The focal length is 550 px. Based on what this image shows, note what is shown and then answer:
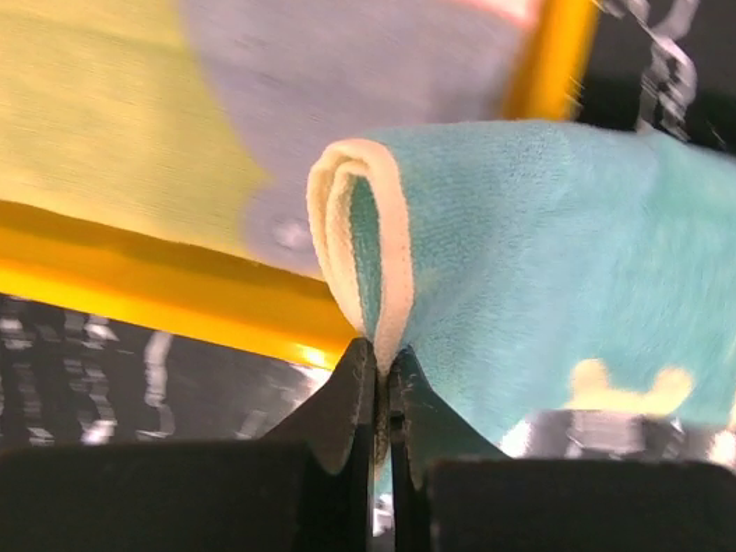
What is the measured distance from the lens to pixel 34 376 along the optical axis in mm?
338

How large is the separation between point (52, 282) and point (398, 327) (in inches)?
8.14

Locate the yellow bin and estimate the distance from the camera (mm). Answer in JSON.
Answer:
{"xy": [84, 263], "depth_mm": 272}

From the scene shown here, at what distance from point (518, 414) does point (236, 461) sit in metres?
0.151

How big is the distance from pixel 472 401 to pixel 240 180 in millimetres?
144

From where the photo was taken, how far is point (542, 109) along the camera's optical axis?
0.205m

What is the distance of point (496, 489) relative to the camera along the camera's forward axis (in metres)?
0.032

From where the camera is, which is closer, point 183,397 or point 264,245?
point 264,245

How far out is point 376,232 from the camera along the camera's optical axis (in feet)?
0.398

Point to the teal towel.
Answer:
(571, 266)

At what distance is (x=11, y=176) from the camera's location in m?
0.254

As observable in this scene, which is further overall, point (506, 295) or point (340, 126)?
point (340, 126)

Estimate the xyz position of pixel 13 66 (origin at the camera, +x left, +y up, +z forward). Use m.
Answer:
(0.155, 0.092, 0.244)

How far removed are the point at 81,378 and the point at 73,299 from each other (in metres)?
0.096

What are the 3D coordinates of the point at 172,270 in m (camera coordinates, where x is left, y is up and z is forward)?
(0.096, 0.003, 0.273)

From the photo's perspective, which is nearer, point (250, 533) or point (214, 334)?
point (250, 533)

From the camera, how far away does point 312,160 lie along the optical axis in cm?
23.5

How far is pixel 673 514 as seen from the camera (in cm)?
3.0

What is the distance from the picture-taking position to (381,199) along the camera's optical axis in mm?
114
